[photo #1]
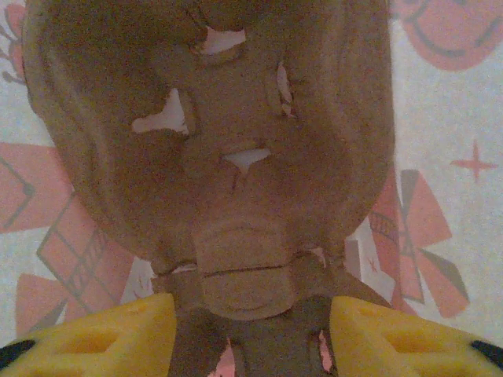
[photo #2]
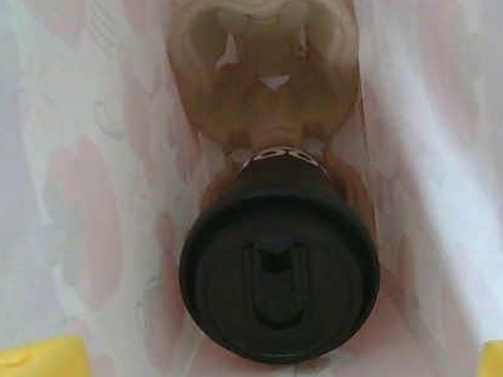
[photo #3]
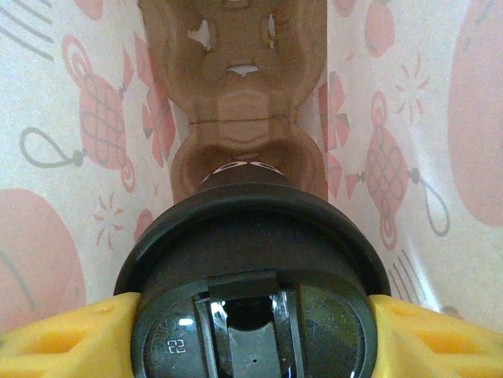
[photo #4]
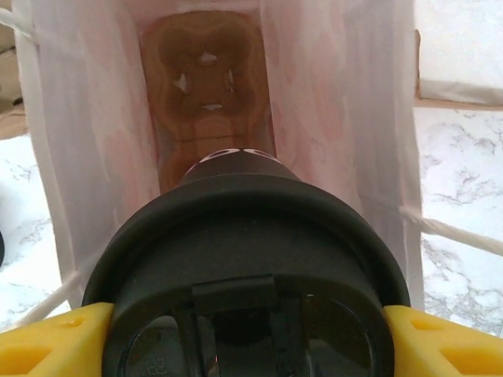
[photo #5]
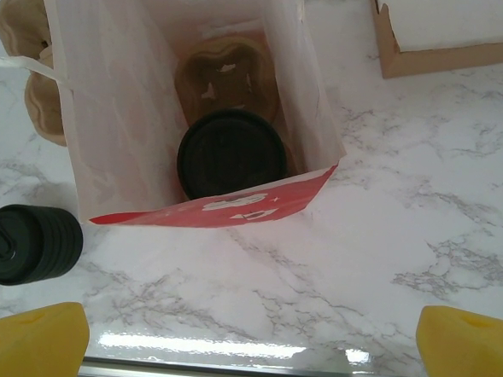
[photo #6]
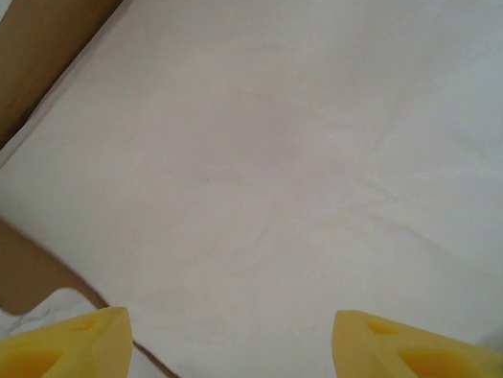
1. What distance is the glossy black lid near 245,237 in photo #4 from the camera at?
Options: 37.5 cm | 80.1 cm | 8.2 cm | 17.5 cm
8.2 cm
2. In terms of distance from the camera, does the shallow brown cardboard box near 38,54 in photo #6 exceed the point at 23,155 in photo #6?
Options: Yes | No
No
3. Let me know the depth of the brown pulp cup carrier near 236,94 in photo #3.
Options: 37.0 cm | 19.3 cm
19.3 cm
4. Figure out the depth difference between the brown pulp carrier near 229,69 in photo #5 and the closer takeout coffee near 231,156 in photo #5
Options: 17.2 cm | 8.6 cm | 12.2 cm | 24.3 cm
12.2 cm
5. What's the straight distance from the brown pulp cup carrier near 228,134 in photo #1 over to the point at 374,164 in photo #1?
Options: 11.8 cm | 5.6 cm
5.6 cm
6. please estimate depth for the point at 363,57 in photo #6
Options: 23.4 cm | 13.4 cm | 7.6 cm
13.4 cm
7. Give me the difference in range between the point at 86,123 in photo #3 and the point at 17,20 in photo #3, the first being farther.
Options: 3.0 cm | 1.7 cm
3.0 cm
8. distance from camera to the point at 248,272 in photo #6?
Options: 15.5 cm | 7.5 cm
15.5 cm
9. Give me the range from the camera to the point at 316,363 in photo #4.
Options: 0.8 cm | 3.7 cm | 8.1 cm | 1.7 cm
8.1 cm
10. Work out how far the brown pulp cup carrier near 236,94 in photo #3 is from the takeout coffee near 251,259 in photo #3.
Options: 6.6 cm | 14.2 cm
14.2 cm
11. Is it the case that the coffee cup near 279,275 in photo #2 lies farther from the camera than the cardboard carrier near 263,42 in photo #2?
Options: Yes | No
No
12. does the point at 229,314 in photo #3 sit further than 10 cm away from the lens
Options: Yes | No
No
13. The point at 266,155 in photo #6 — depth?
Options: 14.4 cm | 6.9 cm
14.4 cm
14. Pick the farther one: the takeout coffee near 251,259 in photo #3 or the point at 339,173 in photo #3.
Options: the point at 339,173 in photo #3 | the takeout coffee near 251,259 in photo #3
the point at 339,173 in photo #3
